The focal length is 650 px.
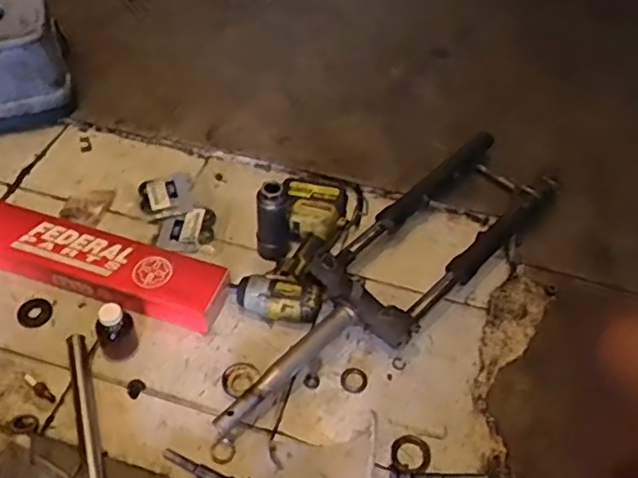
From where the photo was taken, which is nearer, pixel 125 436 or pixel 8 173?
pixel 125 436

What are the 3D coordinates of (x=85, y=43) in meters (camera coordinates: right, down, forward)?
(-0.531, -0.444, 1.463)

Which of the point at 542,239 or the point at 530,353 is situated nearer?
the point at 530,353

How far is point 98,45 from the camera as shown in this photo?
142.9 cm

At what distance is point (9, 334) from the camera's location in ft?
3.173

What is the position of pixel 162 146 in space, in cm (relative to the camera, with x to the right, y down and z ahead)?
(-30.1, -17.8, 124.2)

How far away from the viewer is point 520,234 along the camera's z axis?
3.476ft

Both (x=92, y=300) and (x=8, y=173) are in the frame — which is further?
(x=8, y=173)

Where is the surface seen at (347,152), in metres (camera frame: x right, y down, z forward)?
(0.053, -0.165, 1.233)

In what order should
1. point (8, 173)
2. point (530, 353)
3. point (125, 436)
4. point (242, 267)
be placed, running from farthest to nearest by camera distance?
1. point (8, 173)
2. point (242, 267)
3. point (530, 353)
4. point (125, 436)

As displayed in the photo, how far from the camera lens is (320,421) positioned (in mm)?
902

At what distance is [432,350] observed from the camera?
38.34 inches

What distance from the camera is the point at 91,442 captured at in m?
0.850

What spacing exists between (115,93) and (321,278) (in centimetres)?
67.3

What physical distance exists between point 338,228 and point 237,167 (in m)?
0.253

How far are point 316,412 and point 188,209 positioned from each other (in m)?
0.434

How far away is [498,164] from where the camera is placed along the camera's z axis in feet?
4.670

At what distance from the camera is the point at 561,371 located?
0.936 meters

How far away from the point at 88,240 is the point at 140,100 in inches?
15.11

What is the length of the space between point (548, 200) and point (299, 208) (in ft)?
1.338

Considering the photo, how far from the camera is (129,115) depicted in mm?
1290

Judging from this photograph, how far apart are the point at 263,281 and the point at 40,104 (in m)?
0.593

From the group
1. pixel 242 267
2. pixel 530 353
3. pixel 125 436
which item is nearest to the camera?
pixel 125 436
